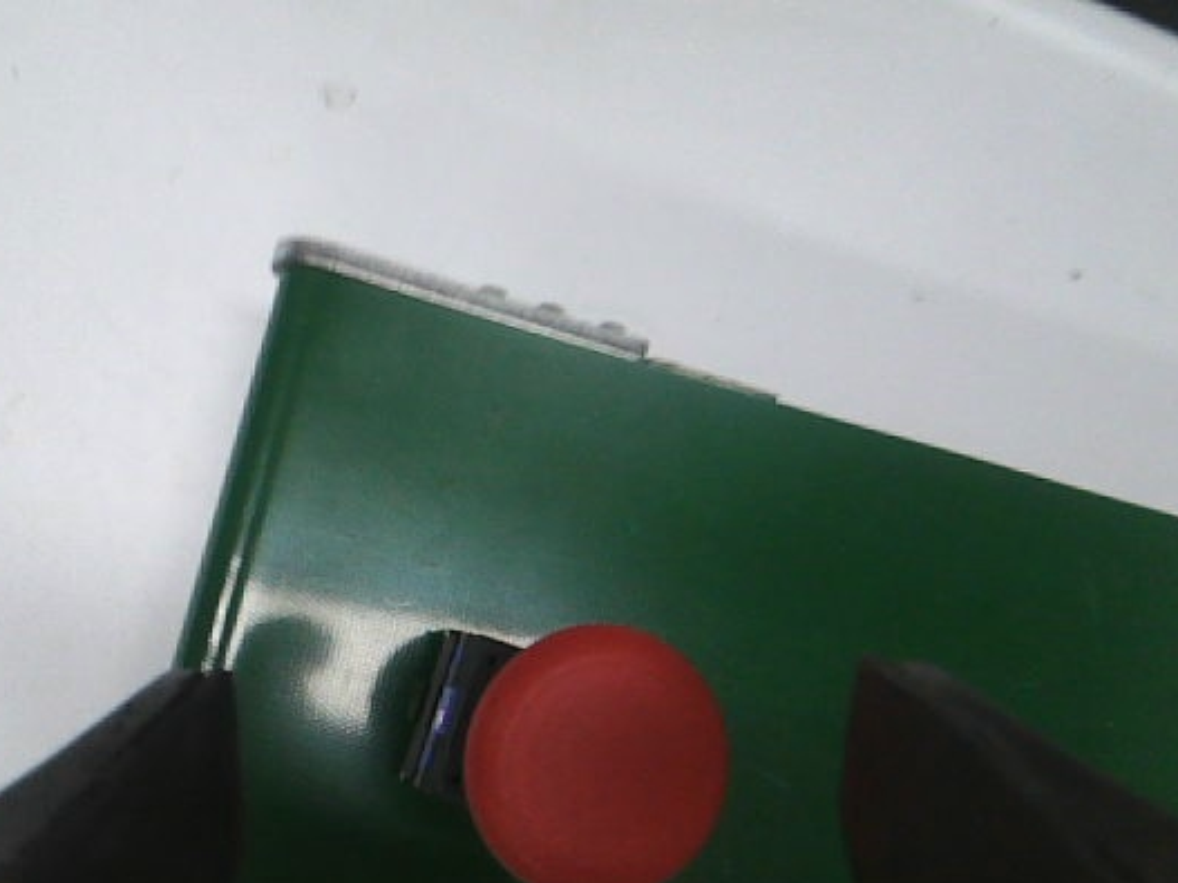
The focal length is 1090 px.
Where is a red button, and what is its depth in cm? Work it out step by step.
Pixel: (597, 749)
Edges: (466, 764), (727, 764)
Size in the image = 727 − 466 = 261 px
True size ≈ 4.0 cm
Depth = focal length × true size / size in the image = 1090 × 4.0 / 261 = 16.7 cm
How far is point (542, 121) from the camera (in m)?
0.312
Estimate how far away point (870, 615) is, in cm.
24.1
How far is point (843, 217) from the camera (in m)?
0.330
